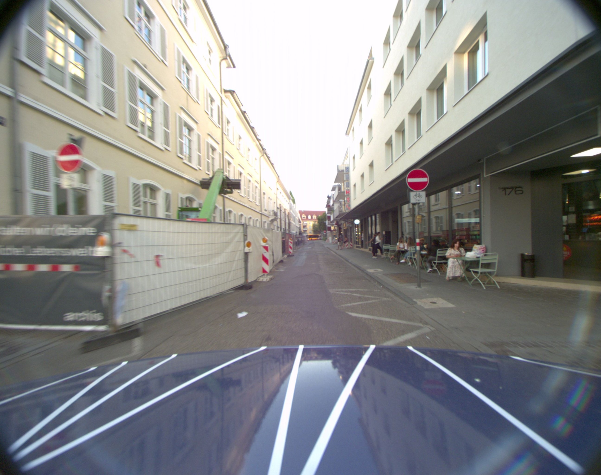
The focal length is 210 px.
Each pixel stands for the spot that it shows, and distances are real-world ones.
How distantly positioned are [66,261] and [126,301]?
1.01 metres

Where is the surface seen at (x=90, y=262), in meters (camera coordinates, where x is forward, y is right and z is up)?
(3.04, -3.04, -0.33)

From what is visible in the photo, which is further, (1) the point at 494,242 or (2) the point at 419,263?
(2) the point at 419,263

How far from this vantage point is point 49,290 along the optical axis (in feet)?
10.4

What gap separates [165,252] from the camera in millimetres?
4061

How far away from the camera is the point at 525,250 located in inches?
221

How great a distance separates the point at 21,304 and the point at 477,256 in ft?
31.3

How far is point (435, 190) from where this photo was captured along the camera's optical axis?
321 inches

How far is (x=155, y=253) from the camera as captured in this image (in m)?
3.91

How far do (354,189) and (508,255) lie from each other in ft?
62.9

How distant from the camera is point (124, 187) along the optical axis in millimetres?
7701

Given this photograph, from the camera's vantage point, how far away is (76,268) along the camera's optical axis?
124 inches

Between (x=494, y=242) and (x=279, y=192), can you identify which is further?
(x=279, y=192)

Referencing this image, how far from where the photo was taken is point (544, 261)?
5.43 metres

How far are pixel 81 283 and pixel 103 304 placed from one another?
46 cm

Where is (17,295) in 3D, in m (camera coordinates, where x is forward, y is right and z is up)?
(3.21, -4.32, -0.84)

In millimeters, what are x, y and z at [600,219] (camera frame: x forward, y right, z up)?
(8022, 11371, 772)

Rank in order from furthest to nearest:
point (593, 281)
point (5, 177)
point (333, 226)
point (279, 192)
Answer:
point (333, 226) → point (279, 192) → point (593, 281) → point (5, 177)

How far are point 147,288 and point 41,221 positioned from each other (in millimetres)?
4326

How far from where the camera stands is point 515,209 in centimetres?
556

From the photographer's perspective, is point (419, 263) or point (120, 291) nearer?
point (120, 291)

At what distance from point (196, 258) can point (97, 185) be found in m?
5.04

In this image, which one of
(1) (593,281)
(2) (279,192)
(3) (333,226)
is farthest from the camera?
(3) (333,226)
